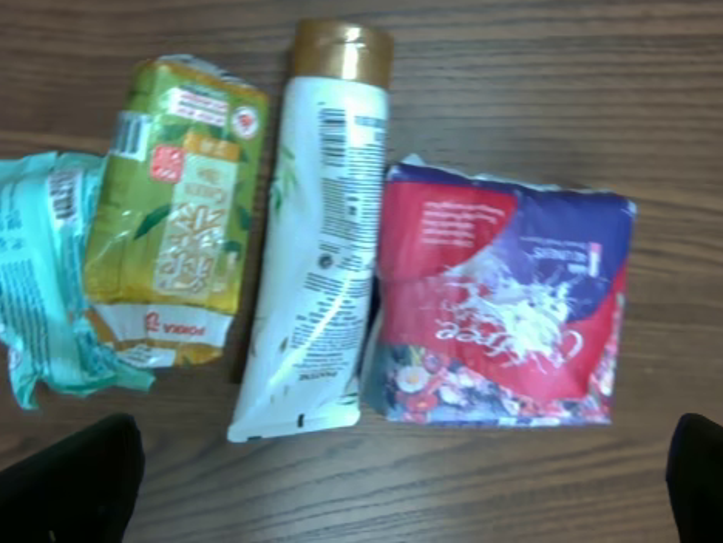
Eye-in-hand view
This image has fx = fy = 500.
Would packing the tube away shrink the tally of items left of the gripper in the camera's view?
Answer:
yes
Scanning the photo from top to bottom, do you reach the teal packet at pixel [20, 201] after the tube?
Answer:
no
Approaching the tube to sweep it over to the teal packet at pixel [20, 201]: come at it from the left or right, in camera terms?
Answer:
right
Should a person facing the camera turn left to look at the teal packet at pixel [20, 201]?
Answer:
no
Reading the photo as a north-up map, which of the tube or the teal packet at pixel [20, 201] would you reach first when walking in from its northern edge?
Answer:
the teal packet
